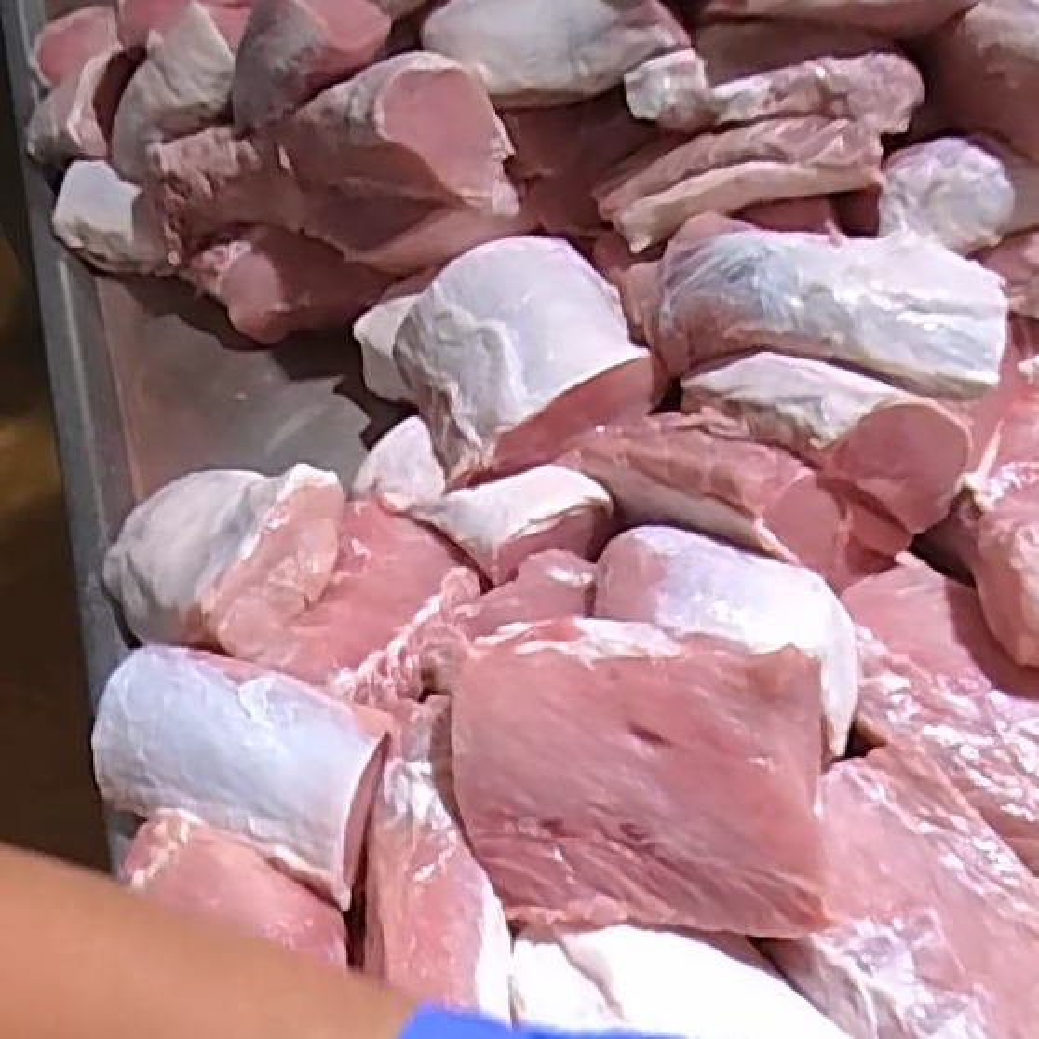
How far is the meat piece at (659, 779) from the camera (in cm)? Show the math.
Endpoints: (452, 772), (820, 772)
Physical size ~ 16.7 cm
Size in pixels = 820 - 452 = 368 px
Focal length ~ 1100 px
Depth = focal length * physical size / size in pixels = 1100 * 16.7 / 368 = 49.9 cm
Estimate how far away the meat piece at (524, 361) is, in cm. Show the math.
Endpoints: (413, 401), (620, 299)
Physical size ~ 14.7 cm
Size in pixels = sqrt((620 - 413)**2 + (401 - 299)**2) = 231 px
Depth = focal length * physical size / size in pixels = 1100 * 14.7 / 231 = 70.0 cm
